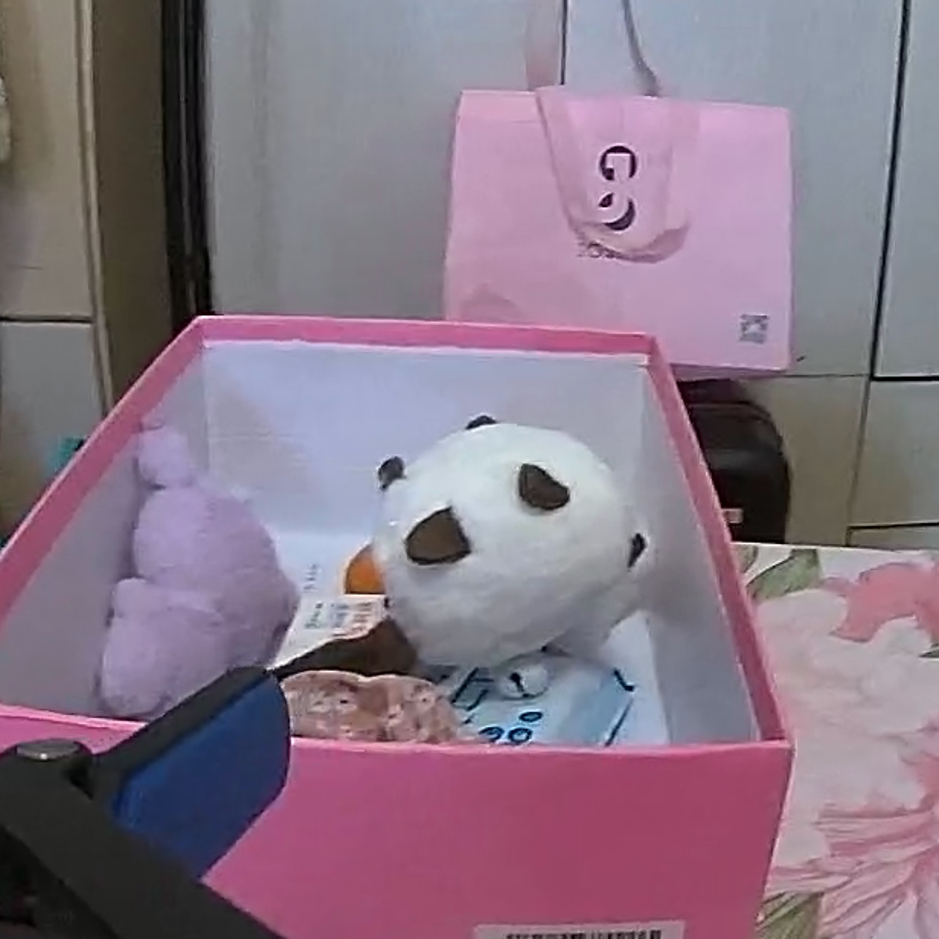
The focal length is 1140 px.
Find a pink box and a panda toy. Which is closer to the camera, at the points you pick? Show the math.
Pink box: pixel (418, 866), depth ≈ 23.6 cm
Panda toy: pixel (503, 541), depth ≈ 33.6 cm
Comparison: 23.6 < 33.6
Closer: pink box
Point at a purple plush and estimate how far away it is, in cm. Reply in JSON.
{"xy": [208, 604], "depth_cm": 37.2}
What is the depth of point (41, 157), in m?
1.12
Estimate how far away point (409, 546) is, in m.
0.33
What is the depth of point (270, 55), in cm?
102.8
